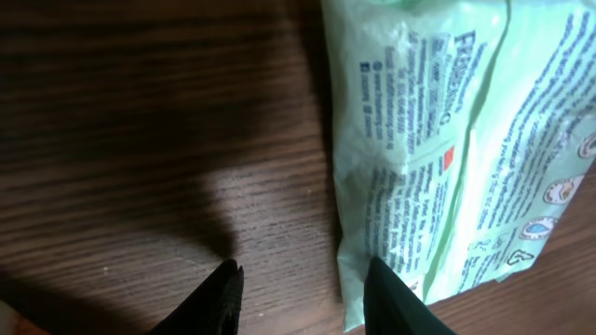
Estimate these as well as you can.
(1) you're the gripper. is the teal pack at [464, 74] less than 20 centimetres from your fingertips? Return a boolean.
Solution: True
